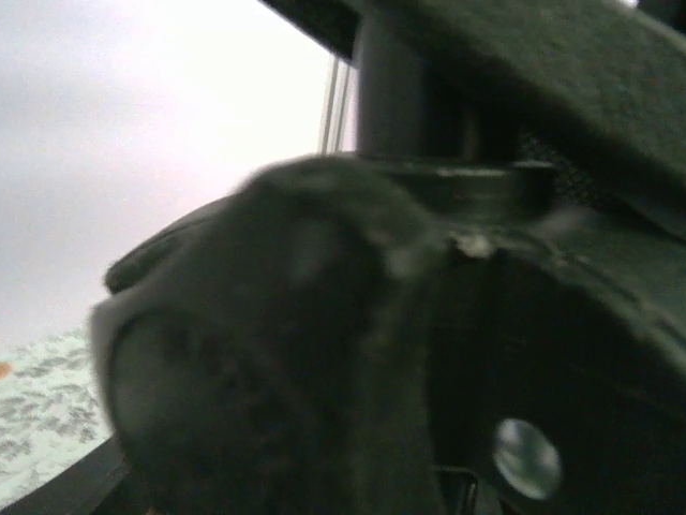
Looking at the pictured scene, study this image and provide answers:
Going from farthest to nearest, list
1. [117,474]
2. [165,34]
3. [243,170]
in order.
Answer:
[243,170] > [165,34] > [117,474]

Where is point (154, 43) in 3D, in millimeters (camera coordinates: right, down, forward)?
(-205, -232, 494)

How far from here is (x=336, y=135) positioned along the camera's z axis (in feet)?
2.480

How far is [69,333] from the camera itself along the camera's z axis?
532 millimetres

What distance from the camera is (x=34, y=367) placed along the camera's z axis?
1.549ft

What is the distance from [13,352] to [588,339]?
59.2 centimetres

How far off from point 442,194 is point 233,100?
61.4 centimetres

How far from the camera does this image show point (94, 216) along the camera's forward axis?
1.684ft

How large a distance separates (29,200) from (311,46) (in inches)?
16.98

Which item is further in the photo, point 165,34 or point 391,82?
point 165,34

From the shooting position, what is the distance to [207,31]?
538mm

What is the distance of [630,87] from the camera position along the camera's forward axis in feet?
0.116

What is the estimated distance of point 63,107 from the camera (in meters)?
0.448

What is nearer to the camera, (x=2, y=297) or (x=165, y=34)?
(x=2, y=297)

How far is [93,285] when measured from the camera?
0.543 metres

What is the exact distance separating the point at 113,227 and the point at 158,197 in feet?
0.215

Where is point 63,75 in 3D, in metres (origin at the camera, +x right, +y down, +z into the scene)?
(-0.270, -0.175, 0.436)
